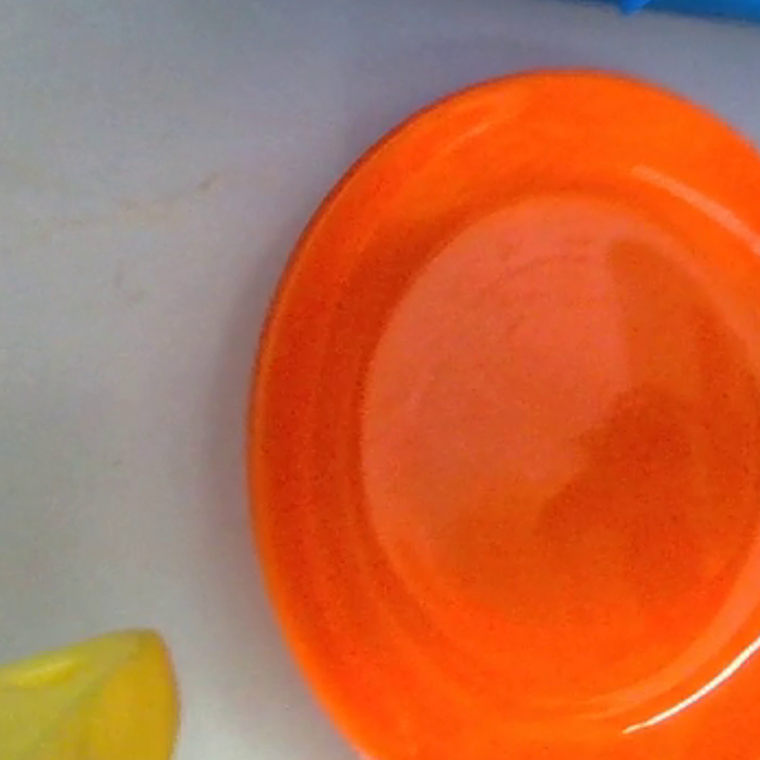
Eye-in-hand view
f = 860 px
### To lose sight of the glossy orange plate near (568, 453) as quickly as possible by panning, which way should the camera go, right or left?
Left.

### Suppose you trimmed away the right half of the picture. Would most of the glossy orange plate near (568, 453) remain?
No.

